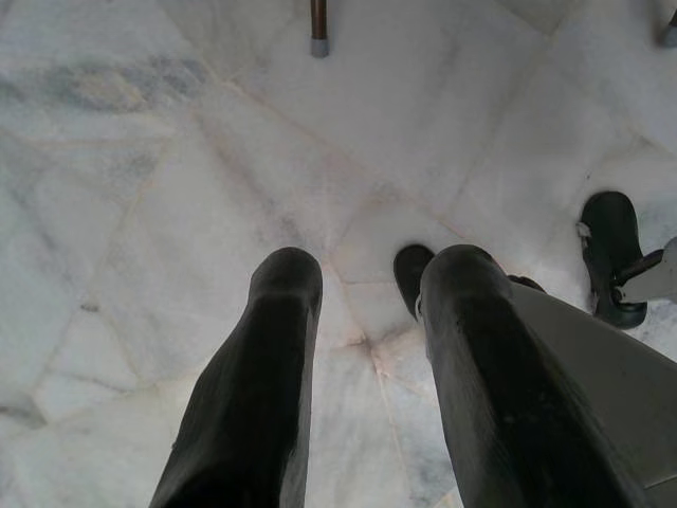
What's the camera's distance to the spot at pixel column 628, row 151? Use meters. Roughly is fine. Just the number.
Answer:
0.55
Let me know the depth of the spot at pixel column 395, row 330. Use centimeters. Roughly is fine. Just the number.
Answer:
61
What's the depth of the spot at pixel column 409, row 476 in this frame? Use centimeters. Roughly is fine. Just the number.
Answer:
63
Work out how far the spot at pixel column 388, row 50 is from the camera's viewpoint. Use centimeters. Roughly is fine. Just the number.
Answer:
56
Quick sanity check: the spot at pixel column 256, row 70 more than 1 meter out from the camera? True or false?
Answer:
false
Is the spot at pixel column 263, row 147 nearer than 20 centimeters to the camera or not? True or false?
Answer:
false
